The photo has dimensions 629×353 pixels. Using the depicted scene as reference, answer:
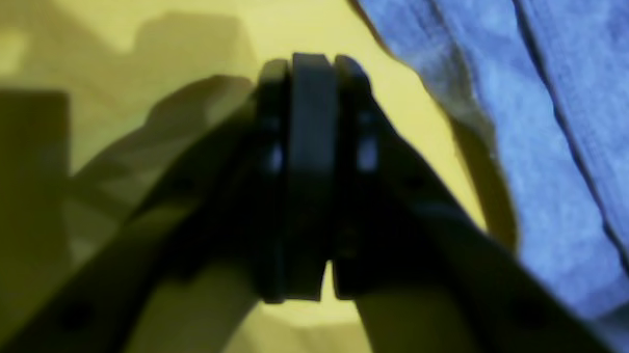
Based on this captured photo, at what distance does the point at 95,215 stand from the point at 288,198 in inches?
2.66

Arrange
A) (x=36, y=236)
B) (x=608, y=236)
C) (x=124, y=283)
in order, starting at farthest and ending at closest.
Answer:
(x=608, y=236), (x=36, y=236), (x=124, y=283)

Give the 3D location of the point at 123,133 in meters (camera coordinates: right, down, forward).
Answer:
(-0.048, -0.011, 0.140)

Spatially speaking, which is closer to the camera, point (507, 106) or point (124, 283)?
point (124, 283)

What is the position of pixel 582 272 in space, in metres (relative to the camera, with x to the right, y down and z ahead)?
(0.087, 0.031, 0.189)

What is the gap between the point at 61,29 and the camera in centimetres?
13.3

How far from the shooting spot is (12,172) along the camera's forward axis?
0.439 ft

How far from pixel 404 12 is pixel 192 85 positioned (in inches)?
2.44

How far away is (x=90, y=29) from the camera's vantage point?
135 millimetres

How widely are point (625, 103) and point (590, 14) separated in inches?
1.26

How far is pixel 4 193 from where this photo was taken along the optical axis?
13.4 centimetres

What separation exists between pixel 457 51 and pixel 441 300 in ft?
0.339

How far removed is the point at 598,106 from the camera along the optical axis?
0.589ft

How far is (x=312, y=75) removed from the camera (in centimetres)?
10.3

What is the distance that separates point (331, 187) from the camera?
9.6 centimetres

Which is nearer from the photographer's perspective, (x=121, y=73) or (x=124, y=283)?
(x=124, y=283)

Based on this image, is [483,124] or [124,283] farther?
[483,124]

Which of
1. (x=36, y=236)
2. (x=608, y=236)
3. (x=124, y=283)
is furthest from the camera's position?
(x=608, y=236)

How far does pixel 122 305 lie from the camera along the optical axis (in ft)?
0.213

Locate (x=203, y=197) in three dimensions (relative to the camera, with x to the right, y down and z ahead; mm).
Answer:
(-17, 3, 84)

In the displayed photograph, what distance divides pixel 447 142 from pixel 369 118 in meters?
0.078

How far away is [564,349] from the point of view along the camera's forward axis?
61mm

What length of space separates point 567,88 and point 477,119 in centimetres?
3.2
